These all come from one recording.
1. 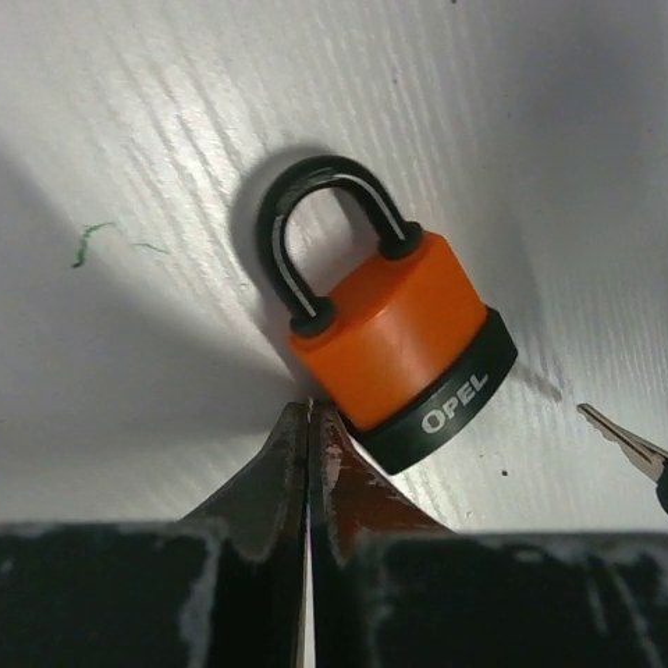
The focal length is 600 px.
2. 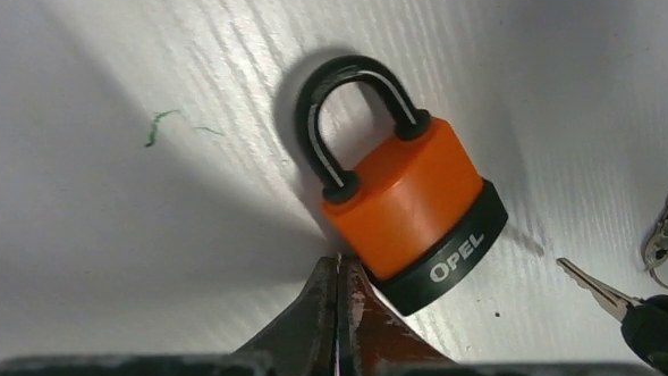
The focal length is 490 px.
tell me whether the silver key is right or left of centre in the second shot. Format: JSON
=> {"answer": "right"}
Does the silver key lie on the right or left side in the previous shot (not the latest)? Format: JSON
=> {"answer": "right"}
